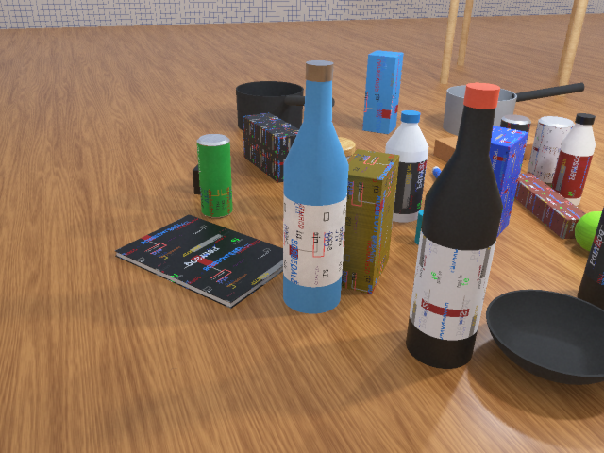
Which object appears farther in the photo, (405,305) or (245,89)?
(245,89)

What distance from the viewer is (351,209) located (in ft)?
2.249

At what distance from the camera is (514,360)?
576 millimetres

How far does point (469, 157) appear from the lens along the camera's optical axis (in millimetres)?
514

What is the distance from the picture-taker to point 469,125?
50.4 cm

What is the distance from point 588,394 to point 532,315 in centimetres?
11.7

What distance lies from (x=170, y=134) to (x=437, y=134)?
2.172 feet

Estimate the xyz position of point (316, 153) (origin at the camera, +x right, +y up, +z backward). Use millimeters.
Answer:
(16, 81, -601)

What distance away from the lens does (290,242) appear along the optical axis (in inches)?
25.82

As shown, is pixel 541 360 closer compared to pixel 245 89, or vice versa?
pixel 541 360

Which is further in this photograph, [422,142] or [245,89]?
[245,89]

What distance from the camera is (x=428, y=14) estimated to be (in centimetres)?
373.8

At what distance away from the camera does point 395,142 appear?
0.878 metres

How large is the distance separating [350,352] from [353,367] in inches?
0.99

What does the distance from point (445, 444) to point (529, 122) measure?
703mm

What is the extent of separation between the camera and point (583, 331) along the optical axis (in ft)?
2.106

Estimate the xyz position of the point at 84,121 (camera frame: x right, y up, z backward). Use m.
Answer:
(-0.562, 0.272, -1.410)
